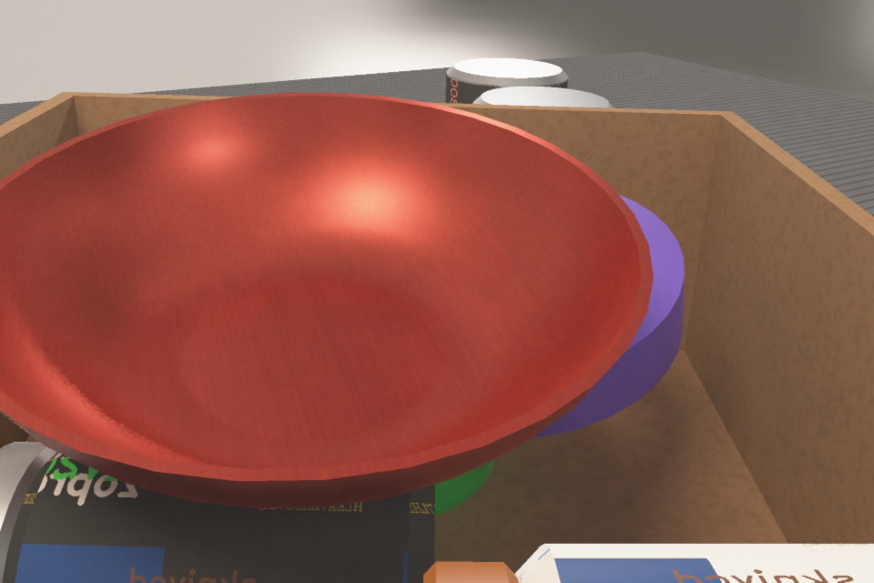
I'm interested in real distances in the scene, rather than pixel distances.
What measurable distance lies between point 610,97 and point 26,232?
4884 millimetres

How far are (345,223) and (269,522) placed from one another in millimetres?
116

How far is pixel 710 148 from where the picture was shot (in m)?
0.41

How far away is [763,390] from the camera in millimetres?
344

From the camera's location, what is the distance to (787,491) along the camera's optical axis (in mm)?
318

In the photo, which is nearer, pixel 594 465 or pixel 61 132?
pixel 594 465

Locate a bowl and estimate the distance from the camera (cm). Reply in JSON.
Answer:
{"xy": [308, 296], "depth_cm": 27.6}

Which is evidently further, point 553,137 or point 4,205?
point 553,137

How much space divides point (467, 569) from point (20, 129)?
0.930 feet

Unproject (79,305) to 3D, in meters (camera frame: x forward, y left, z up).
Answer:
(0.248, 0.097, -0.004)

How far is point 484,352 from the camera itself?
0.837ft

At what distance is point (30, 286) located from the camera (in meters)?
0.24

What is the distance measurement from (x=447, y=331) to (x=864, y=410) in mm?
123

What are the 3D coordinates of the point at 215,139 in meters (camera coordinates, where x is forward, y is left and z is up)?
(0.294, 0.071, 0.049)

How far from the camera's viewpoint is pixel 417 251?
0.953 ft

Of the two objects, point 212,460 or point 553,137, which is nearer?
point 212,460

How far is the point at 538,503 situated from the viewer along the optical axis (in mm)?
334

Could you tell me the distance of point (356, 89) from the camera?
4.90m
